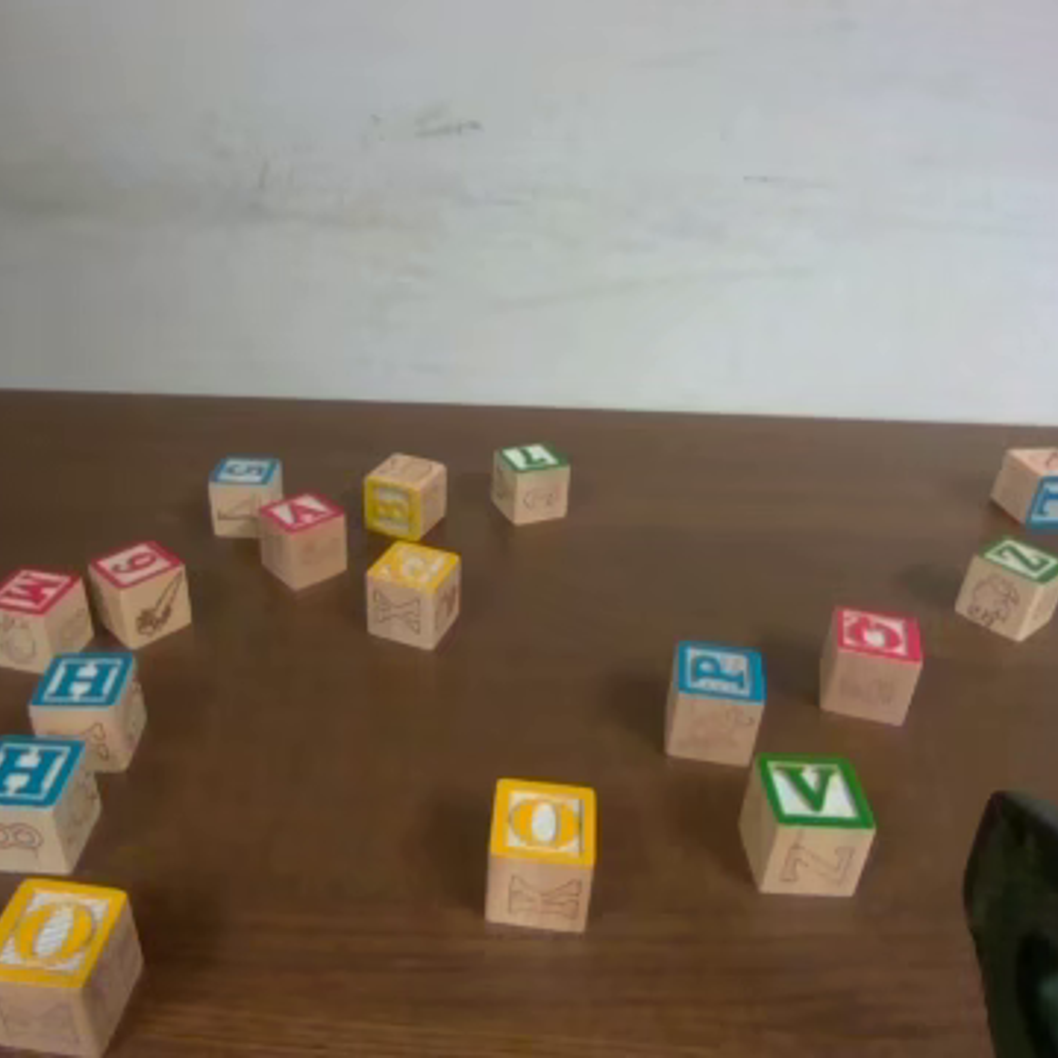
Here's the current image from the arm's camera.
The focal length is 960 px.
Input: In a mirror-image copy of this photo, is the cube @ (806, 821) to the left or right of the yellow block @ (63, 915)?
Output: Left
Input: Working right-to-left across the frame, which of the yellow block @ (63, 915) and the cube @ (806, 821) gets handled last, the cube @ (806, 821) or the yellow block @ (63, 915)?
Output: The yellow block
